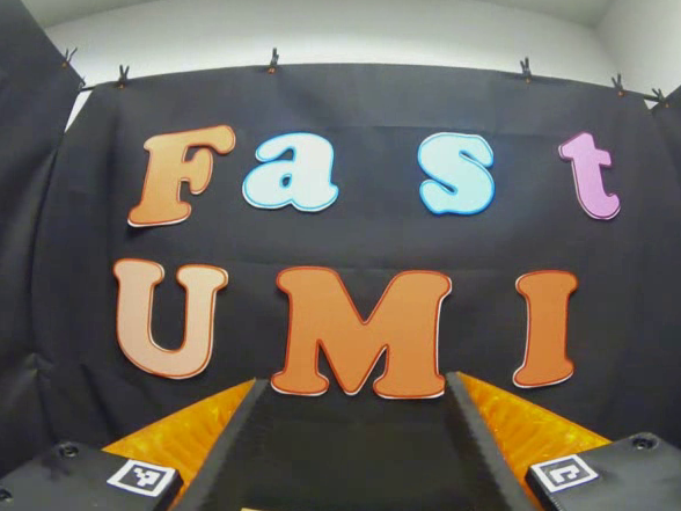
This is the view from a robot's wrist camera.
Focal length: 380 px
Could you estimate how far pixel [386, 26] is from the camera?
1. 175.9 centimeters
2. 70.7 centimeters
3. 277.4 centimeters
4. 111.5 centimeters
1
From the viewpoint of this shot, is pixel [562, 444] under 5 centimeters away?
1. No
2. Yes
1
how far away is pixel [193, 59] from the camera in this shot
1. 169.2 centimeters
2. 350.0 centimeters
1
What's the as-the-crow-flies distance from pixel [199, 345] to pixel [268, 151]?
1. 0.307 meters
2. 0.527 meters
2
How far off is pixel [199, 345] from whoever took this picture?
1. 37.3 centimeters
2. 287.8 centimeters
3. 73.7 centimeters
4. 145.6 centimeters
3
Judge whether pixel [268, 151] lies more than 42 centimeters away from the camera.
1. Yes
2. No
1
